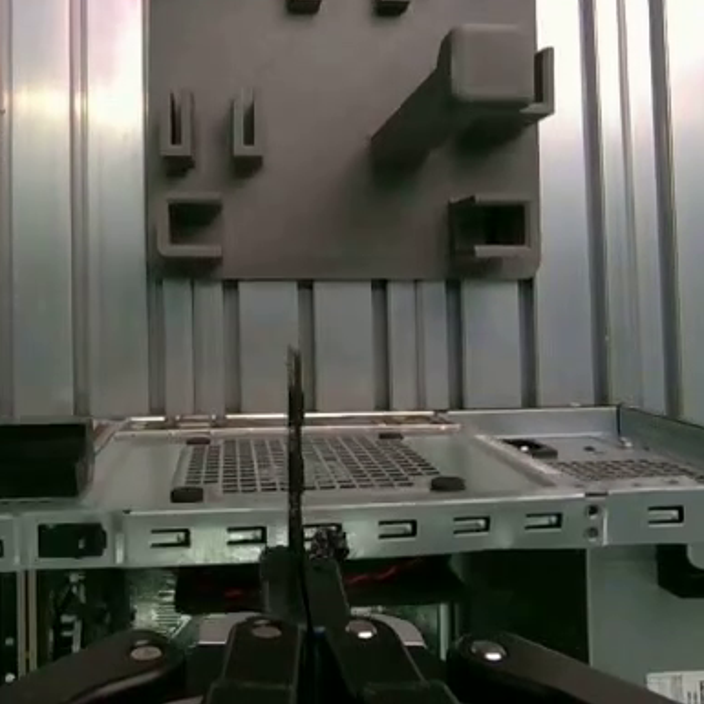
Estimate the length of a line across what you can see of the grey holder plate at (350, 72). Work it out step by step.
Real size ~ 20.1 cm
Opposite edges: (149, 70), (551, 70)
Size in pixels = 551 - 149 = 402 px
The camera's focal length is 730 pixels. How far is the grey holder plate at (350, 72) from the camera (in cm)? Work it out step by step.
Depth = focal length * real size / size in pixels = 730 * 20.1 / 402 = 36.5 cm
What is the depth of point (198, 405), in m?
0.379
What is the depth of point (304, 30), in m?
0.380
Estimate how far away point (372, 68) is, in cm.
38.1
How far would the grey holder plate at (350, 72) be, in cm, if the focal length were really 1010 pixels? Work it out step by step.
Depth = focal length * real size / size in pixels = 1010 * 20.1 / 402 = 50.5 cm
